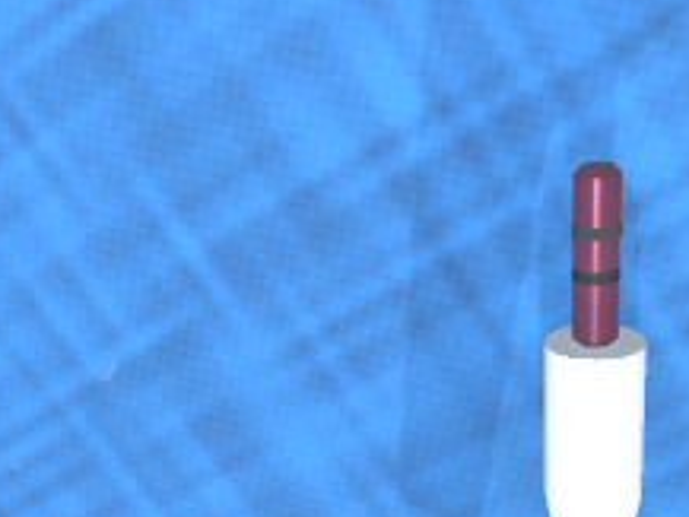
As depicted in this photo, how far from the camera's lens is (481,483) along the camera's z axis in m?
0.111

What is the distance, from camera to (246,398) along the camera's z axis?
0.111 meters

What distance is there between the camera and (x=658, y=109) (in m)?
0.099

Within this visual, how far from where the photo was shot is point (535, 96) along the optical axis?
0.328 ft

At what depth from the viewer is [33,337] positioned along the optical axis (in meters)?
0.112

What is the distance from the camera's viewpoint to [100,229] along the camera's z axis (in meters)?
0.108

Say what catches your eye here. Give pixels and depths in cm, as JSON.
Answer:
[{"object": "plug", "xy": [595, 391], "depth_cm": 9.9}]

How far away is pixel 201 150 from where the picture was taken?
0.104m
